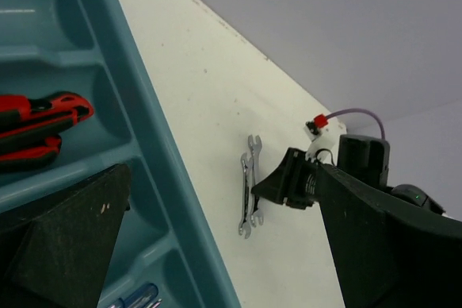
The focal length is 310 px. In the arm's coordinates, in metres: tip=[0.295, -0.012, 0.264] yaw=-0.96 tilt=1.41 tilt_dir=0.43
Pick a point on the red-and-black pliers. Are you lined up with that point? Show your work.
Red-and-black pliers: at (20, 127)
Spot straight below the gripper: (35, 228)
Gap right in the picture ~ -0.048 m
Gap up in the picture ~ 0.081 m
Picture right, in the arm's axes = (cos(yaw), sin(yaw)) = (cos(-0.96), sin(-0.96)) = (0.574, -0.819)
Picture up, in the arm's axes = (-sin(yaw), cos(yaw)) = (0.819, 0.574)
Move = gap right * picture right + gap up * picture up = -0.048 * (0.574, -0.819) + 0.081 * (0.819, 0.574) = (0.039, 0.086) m
Target = tip + move = (0.295, -0.012) + (0.039, 0.086) = (0.334, 0.074) m
Distance to move = sqrt(0.039**2 + 0.086**2) = 0.094 m
Lined up (within 0.02 m)? 0.094 >= 0.02, so no
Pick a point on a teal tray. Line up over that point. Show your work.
Teal tray: at (51, 16)
Spot straight below the gripper: (35, 228)
Gap right in the picture ~ -0.048 m (measured parallel to the ground, though from here the point appears right of the landing spot)
Gap up in the picture ~ 0.245 m
Picture right, in the arm's axes = (cos(yaw), sin(yaw)) = (cos(-0.96), sin(-0.96)) = (0.574, -0.819)
Picture up, in the arm's axes = (-sin(yaw), cos(yaw)) = (0.819, 0.574)
Move = gap right * picture right + gap up * picture up = -0.048 * (0.574, -0.819) + 0.245 * (0.819, 0.574) = (0.173, 0.180) m
Target = tip + move = (0.295, -0.012) + (0.173, 0.180) = (0.468, 0.168) m
Distance to move = sqrt(0.173**2 + 0.180**2) = 0.250 m
Lined up before the move (within 0.02 m)? 0.250 >= 0.02, so no
